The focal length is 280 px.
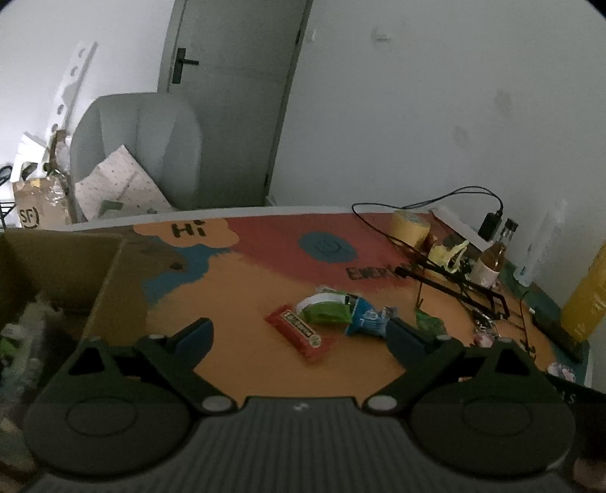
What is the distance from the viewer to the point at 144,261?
32.8 centimetres

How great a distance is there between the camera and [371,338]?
0.311 meters

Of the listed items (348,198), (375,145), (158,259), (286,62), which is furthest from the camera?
(286,62)

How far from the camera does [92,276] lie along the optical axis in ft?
0.660

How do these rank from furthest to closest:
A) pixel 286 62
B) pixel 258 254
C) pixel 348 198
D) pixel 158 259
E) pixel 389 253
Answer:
pixel 286 62 → pixel 348 198 → pixel 389 253 → pixel 258 254 → pixel 158 259

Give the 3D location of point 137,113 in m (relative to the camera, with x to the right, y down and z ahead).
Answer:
(-0.566, -0.489, 0.774)

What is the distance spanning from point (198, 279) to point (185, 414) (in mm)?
292

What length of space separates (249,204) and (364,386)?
201.7 centimetres

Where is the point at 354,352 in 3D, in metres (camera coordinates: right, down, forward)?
(0.058, 0.106, 0.288)

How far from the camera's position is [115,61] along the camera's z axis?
109.4 cm

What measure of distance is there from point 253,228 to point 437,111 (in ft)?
2.651

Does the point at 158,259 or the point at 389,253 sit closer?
the point at 158,259

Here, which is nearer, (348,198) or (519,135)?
(519,135)

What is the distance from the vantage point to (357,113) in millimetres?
1190

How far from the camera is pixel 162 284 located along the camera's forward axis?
30.6 cm

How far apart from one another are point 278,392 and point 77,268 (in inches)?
8.42

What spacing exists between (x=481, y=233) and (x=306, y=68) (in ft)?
4.930

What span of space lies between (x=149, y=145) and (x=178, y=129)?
0.117m

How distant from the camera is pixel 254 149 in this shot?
190.4 centimetres

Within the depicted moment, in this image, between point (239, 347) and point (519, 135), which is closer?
point (239, 347)

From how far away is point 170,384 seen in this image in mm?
66

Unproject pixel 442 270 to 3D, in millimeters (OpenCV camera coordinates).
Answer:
(249, 28, 447)

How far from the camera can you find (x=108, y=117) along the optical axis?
0.710 m
